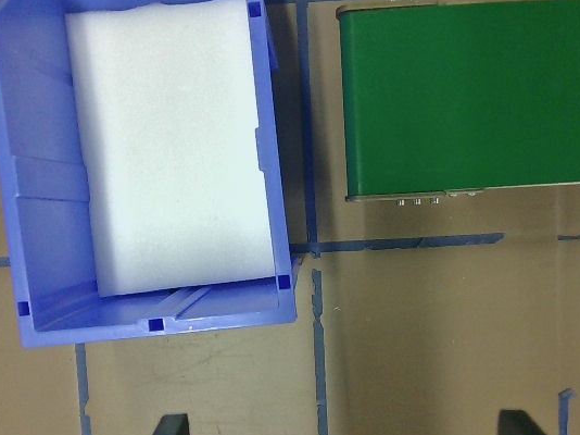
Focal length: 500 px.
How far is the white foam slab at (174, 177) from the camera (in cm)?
44.5
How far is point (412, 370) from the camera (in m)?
0.496
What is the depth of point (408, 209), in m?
0.484
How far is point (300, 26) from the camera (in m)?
0.477
